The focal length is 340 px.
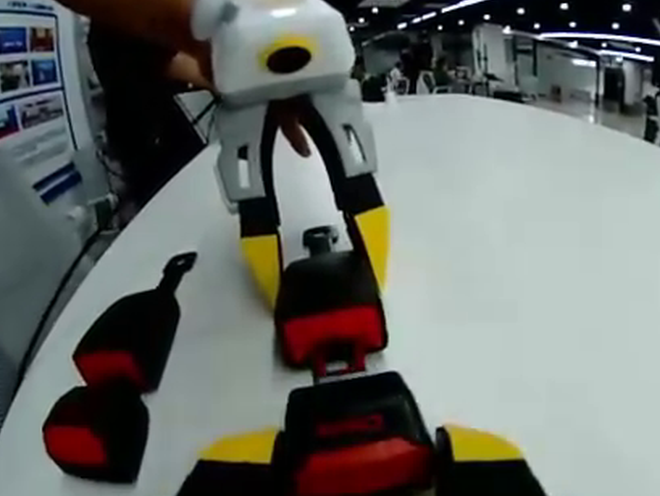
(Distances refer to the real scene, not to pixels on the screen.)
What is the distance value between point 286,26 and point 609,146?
74.3 cm

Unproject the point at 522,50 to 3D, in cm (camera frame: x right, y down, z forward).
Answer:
(314.0, -346.0, 441.0)

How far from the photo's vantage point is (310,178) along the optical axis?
0.439m

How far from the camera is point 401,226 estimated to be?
10.94 inches

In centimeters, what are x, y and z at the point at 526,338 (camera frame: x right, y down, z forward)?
(10.1, 4.5, 15.0)

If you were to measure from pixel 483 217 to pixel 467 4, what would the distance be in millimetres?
6408

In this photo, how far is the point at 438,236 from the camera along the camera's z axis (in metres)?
0.256

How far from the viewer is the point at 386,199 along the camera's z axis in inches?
13.26

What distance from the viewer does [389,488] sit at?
8.9cm

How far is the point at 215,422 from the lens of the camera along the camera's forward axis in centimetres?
13.5

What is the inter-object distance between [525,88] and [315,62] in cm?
602.4

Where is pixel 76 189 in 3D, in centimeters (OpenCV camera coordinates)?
(-151.2, -38.7, 160.5)

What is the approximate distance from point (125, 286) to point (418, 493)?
0.903 feet

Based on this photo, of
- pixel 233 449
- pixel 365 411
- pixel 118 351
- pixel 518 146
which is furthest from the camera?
pixel 518 146

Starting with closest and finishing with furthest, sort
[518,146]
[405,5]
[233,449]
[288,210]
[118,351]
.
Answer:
[233,449]
[118,351]
[288,210]
[518,146]
[405,5]

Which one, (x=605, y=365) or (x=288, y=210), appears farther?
(x=288, y=210)

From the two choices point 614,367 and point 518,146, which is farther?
point 518,146

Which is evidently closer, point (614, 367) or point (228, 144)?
point (614, 367)

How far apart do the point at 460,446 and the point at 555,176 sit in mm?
403

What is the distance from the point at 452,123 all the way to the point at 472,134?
0.477 feet

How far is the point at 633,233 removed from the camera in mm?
224

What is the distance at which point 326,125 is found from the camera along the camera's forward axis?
0.624 ft

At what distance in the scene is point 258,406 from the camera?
0.141 m
